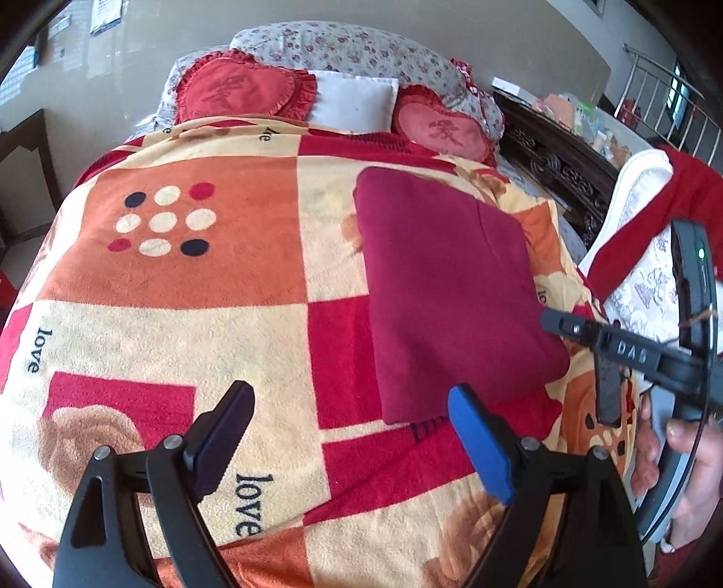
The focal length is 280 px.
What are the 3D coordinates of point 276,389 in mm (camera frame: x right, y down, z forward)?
(-59, 65, 213)

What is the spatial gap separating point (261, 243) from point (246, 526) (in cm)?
27.3

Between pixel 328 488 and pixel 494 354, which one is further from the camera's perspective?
pixel 494 354

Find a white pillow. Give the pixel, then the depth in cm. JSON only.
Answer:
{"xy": [353, 99], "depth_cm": 64.2}

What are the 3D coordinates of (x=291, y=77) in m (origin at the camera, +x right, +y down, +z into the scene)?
(-0.163, -0.649, 0.560)

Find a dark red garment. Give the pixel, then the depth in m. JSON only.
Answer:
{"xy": [452, 294], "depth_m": 0.222}

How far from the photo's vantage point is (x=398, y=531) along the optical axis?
6.19 inches

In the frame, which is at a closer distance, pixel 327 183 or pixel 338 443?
pixel 338 443

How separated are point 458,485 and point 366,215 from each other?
263 millimetres

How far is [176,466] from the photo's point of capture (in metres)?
0.058

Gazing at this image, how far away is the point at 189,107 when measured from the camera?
1.769ft

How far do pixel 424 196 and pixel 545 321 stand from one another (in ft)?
0.595

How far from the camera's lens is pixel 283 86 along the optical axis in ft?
1.839

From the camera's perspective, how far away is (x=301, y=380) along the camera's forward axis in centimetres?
22.2

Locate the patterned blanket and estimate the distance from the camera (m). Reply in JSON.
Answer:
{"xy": [180, 281], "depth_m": 0.248}

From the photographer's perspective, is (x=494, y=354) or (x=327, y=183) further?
(x=327, y=183)

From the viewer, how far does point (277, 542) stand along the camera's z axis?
138 mm

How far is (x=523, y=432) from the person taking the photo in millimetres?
214

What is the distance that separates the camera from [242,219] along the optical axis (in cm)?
29.5

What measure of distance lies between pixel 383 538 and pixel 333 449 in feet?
0.272
